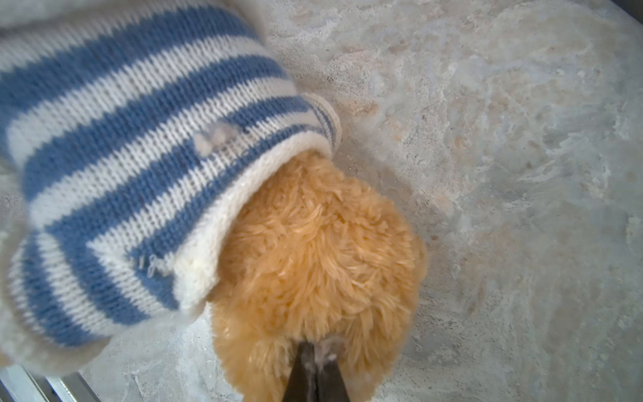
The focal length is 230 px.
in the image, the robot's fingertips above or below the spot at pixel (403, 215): Below
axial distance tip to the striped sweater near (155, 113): 1.5 centimetres
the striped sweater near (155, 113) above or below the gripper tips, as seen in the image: Above
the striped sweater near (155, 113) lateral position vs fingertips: Left: 4.7 centimetres
